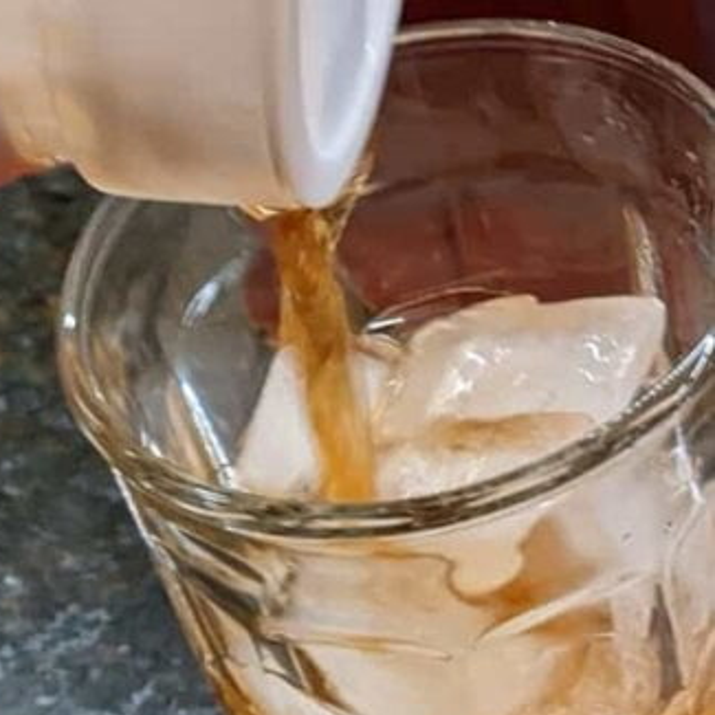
depth from camera for the ice cube @ (526,361)
I need it in cm. Approximately 54.6 cm.
depth from camera for the point at (293,93)
I need it in cm. Approximately 43.7 cm.
depth from camera for the pouring stream of tea @ (324,344)
I need it in cm. Approximately 52.8 cm.
